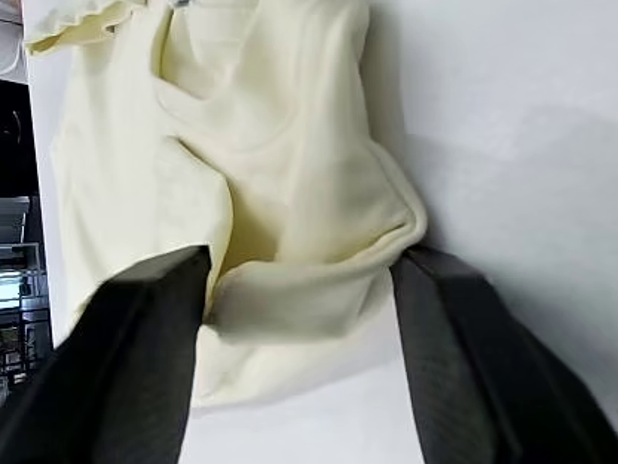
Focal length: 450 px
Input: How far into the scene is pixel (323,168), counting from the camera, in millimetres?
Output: approximately 89 millimetres
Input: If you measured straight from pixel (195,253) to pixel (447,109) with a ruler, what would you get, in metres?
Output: approximately 0.059 metres
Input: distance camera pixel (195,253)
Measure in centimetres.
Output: approximately 9.2 centimetres
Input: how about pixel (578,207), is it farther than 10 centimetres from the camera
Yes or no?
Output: no
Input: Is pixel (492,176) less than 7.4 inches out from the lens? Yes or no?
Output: yes
